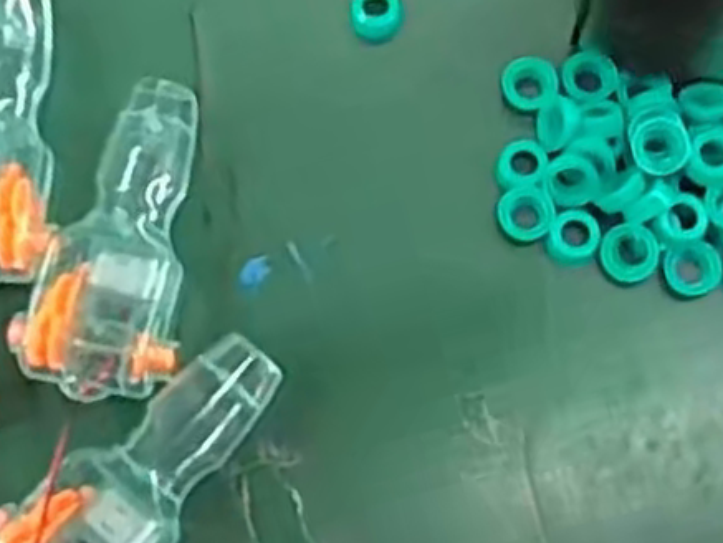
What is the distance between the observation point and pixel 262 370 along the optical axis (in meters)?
0.41

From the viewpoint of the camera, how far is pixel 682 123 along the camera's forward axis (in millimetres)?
440

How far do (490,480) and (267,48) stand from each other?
204 millimetres

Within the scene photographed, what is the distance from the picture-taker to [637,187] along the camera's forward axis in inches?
16.96

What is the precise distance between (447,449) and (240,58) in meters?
0.19

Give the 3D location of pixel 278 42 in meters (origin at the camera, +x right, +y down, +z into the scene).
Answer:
(-0.035, -0.096, 0.476)

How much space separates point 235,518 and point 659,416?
16.6cm

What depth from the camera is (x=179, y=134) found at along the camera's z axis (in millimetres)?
449

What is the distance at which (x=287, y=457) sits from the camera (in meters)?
0.42

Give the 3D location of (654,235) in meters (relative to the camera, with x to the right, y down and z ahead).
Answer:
(0.114, -0.014, 0.427)

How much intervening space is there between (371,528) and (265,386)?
2.63 inches

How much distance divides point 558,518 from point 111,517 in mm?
165

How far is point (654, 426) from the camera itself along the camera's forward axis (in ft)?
1.36

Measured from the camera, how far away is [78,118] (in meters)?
0.46

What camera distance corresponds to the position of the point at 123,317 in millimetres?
413

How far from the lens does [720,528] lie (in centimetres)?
40.2

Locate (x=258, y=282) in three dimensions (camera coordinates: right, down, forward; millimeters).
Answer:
(-41, 5, 440)

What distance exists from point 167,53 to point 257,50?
0.122ft
